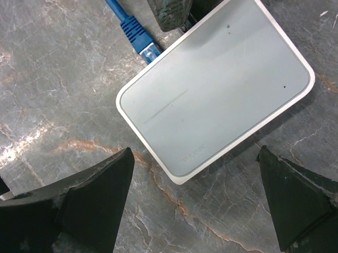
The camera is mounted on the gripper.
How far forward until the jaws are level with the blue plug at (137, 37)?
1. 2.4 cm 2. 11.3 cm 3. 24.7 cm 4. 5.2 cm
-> 4. 5.2 cm
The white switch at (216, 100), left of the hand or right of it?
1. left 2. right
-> 2. right
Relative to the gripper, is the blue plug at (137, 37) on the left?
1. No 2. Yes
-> 2. Yes
